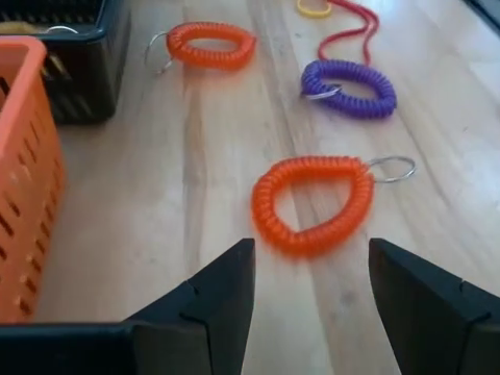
Operator: If the purple coil located at (x=364, y=108) were slid straight toward the orange coil located at (x=229, y=60), would it move left or right across the image?
Robot: left
Operator: Is it false that the orange tray located at (x=0, y=228) sits right of the photo's centre?
Robot: yes
Operator: Suppose the purple coil located at (x=364, y=108) is pushed on its right side, camera view. Does it slide toward the orange coil located at (x=229, y=60)?
Robot: yes
